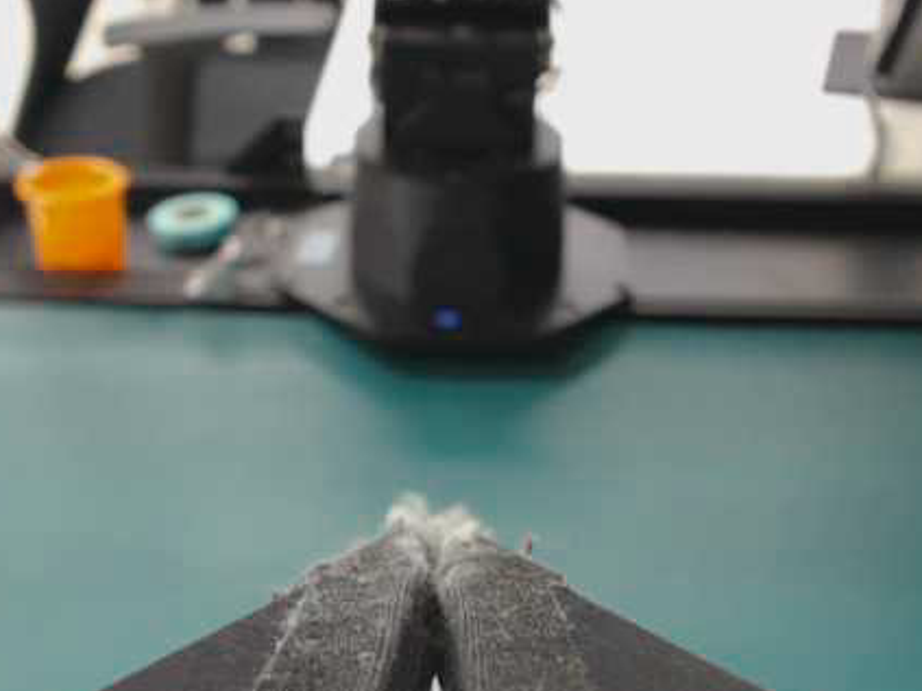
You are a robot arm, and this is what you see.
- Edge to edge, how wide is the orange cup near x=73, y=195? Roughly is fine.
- 0.06m.
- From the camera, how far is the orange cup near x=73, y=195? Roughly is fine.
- 0.87m.
